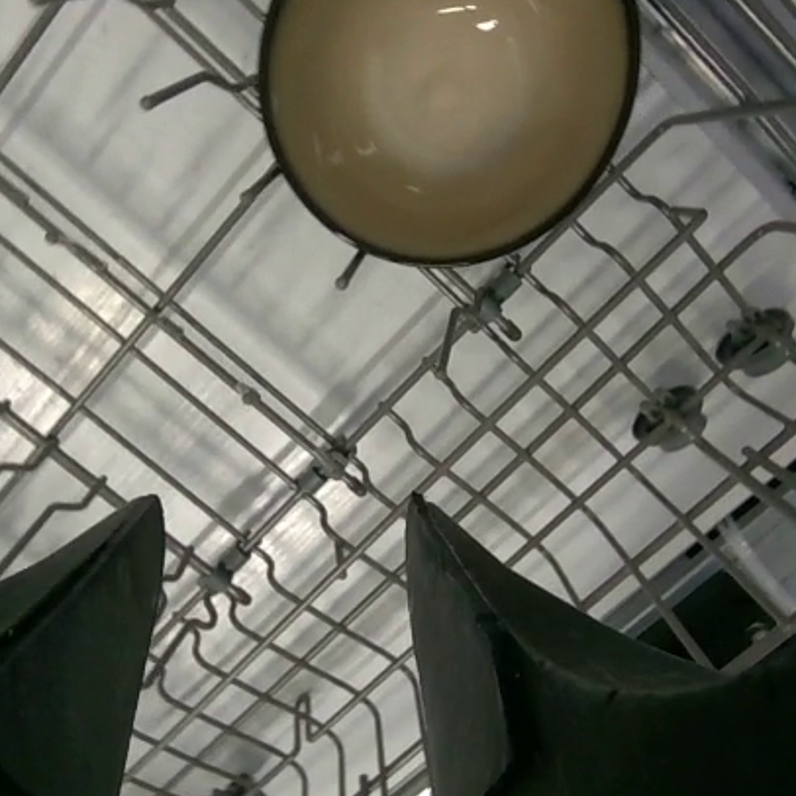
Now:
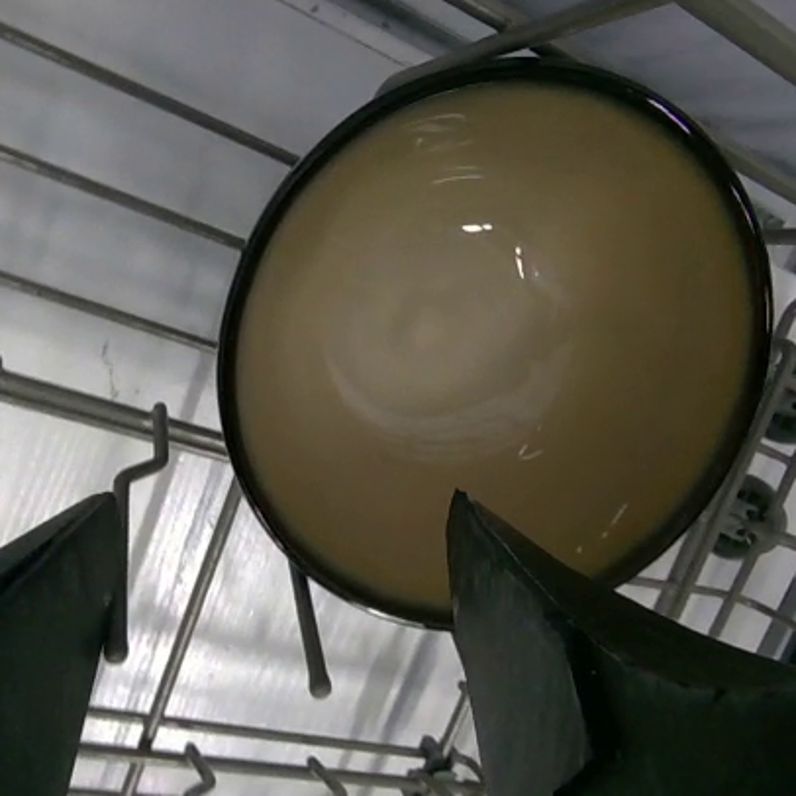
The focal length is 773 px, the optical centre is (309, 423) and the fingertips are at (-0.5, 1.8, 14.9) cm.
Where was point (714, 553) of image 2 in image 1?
[630, 429]
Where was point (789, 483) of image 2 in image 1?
[710, 387]
